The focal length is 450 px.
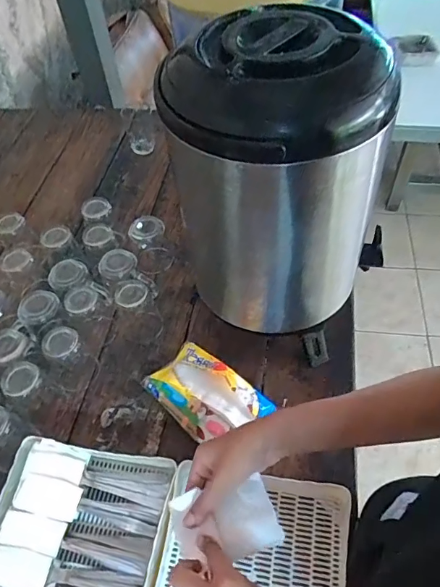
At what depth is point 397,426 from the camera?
16.62 inches

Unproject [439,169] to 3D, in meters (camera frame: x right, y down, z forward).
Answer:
(0.852, -0.480, 1.731)

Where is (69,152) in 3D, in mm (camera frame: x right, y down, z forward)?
(-357, -334, 1059)

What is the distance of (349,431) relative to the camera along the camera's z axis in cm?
42.6

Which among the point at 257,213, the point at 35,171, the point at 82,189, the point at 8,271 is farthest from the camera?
the point at 35,171

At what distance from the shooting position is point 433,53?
166.2 centimetres

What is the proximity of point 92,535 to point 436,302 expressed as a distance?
4.469 feet

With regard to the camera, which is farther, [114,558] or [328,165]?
[114,558]

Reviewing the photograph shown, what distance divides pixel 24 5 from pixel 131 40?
396mm

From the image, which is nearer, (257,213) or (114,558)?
(257,213)

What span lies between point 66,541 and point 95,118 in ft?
3.124

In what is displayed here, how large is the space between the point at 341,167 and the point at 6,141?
3.382ft

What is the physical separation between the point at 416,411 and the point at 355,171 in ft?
0.785

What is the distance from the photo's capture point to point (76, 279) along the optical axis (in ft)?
2.362

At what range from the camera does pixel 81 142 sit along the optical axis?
3.553 feet

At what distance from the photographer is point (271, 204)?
0.451 m

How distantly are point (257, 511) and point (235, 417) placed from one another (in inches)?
6.85

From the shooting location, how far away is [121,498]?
1.864ft

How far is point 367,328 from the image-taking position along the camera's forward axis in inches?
58.44

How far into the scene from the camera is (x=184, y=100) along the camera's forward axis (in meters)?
0.416

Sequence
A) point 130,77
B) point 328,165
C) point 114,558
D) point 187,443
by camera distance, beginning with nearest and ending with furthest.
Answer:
point 328,165
point 114,558
point 187,443
point 130,77

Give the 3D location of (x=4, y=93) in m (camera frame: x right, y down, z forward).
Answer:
(-0.677, -0.631, 1.412)

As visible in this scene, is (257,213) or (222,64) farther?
(257,213)
